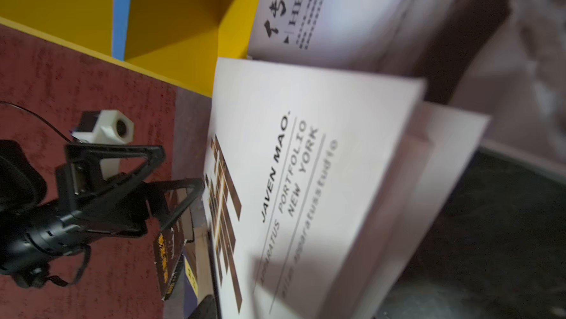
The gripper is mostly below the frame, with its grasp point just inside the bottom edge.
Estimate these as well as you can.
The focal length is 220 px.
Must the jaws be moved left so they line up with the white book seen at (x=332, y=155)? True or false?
false

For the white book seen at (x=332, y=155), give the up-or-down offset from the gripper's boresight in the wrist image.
up: 7 cm

